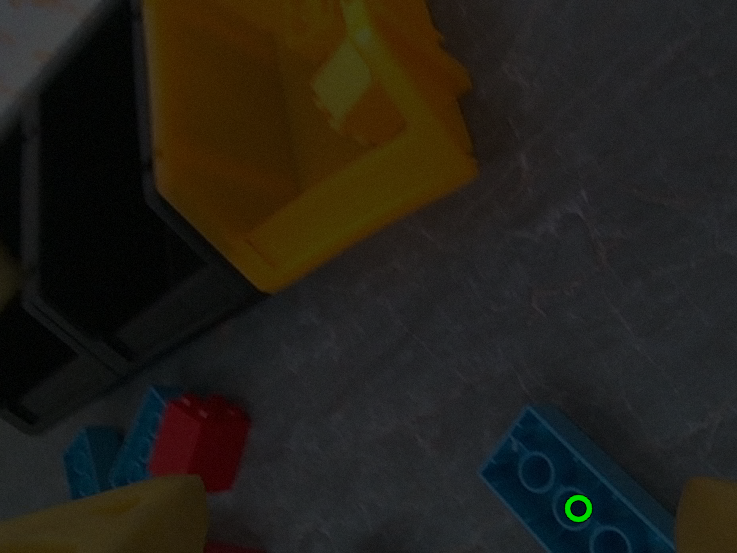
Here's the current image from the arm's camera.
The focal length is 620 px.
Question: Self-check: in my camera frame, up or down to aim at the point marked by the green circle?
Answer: down

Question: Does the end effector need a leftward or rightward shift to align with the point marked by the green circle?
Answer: right

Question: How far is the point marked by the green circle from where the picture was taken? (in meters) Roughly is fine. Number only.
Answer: 0.20

